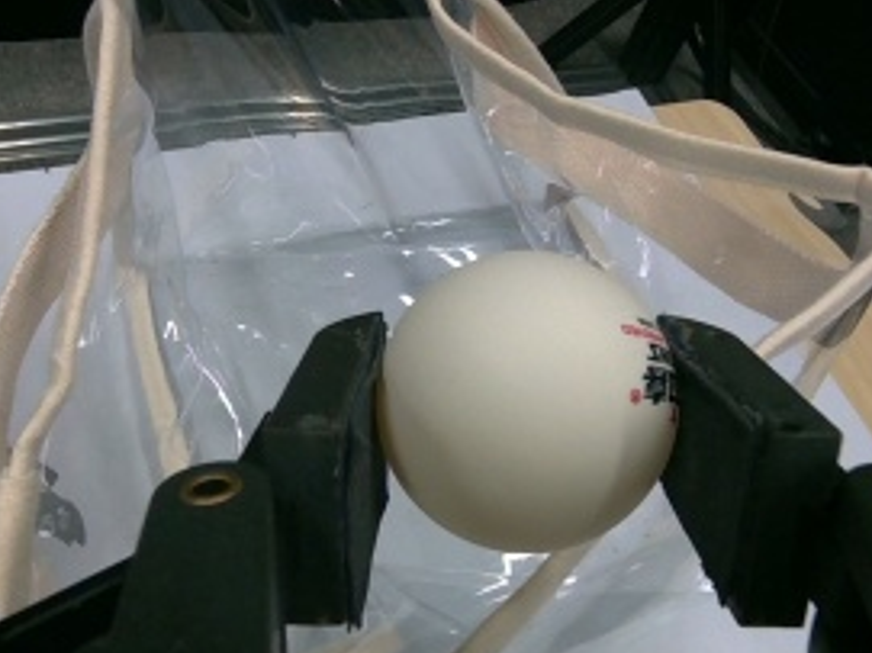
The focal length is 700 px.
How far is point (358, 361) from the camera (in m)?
0.088
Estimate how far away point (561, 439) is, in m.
0.083
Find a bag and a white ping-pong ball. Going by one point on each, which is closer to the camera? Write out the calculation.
Bag: pixel (291, 181), depth ≈ 37.6 cm
White ping-pong ball: pixel (526, 387), depth ≈ 8.4 cm
Depths: 8.4 < 37.6
Answer: white ping-pong ball
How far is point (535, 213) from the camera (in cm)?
39.0
